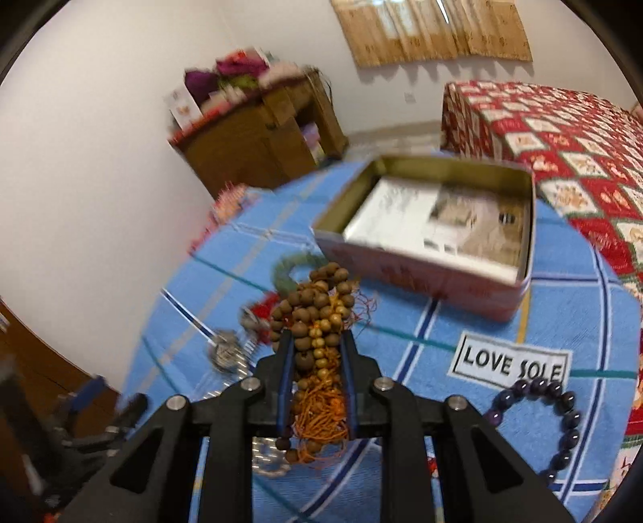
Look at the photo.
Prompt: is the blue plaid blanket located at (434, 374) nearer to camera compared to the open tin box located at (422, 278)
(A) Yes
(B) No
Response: A

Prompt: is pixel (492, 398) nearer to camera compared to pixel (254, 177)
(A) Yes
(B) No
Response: A

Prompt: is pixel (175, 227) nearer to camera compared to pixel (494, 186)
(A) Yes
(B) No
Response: B

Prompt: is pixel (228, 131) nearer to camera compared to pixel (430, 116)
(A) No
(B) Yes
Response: B

